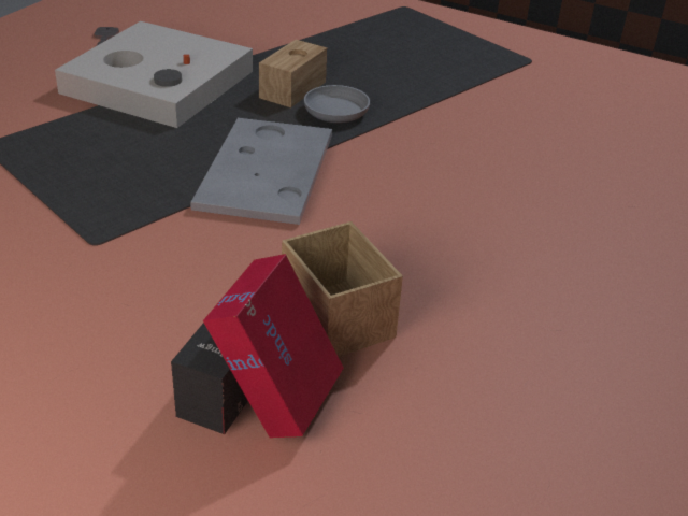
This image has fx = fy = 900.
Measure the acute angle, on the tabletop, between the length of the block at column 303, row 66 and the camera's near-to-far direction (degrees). 27°
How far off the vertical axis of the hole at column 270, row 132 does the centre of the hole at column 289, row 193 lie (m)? 0.112 m
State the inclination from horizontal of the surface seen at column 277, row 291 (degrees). 62°
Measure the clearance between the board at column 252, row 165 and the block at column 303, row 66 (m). 0.050 m
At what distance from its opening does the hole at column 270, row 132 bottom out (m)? 0.004 m
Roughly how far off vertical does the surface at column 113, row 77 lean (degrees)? 90°
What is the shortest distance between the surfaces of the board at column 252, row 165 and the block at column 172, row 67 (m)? 0.050 m
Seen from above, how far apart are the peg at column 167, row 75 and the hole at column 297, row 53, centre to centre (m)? 0.142 m
